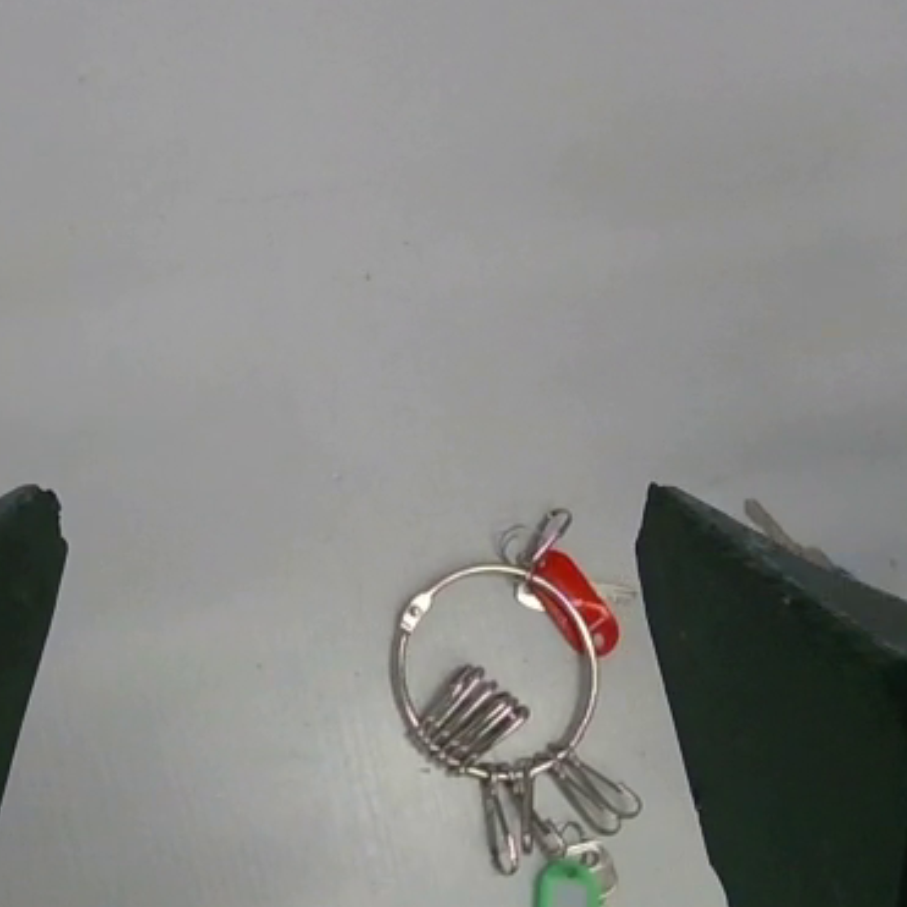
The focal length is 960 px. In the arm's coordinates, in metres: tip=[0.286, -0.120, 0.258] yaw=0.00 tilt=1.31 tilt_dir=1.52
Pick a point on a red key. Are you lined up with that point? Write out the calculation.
Red key: pixel (556, 565)
Spot straight below the gripper: (241, 689)
Gap right in the image ≈ 0.128 m
Gap up in the image ≈ 0.053 m
Image right, in the arm's axes = (cos(yaw), sin(yaw)) = (cos(0.00), sin(0.00)) = (1.000, 0.000)
Image up, in the arm's axes = (-sin(yaw), cos(yaw)) = (0.000, 1.000)
Move = gap right · image right + gap up · image up = 0.128 · (1.000, 0.000) + 0.053 · (0.000, 1.000) = (0.128, 0.053) m
Goal = tip + move = (0.286, -0.120) + (0.128, 0.053) = (0.414, -0.067) m
Length of the move = √(0.128² + 0.053²) = 0.139 m
Lined up (within 0.02 m)? 0.139 ≥ 0.02, so no
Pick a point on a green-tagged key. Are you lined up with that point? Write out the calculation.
Green-tagged key: pixel (565, 888)
Spot straight below the gripper: (241, 689)
Gap right in the image ≈ 0.124 m
Gap up in the image ≈ -0.069 m
Image right, in the arm's axes = (cos(yaw), sin(yaw)) = (cos(0.00), sin(0.00)) = (1.000, 0.000)
Image up, in the arm's axes = (-sin(yaw), cos(yaw)) = (0.000, 1.000)
Move = gap right · image right + gap up · image up = 0.124 · (1.000, 0.000) + (-0.069) · (0.000, 1.000) = (0.124, -0.069) m
Goal = tip + move = (0.286, -0.120) + (0.124, -0.069) = (0.410, -0.189) m
Length of the move = √(0.124² + (-0.069)²) = 0.142 m
Lined up (within 0.02 m)? 0.142 ≥ 0.02, so no
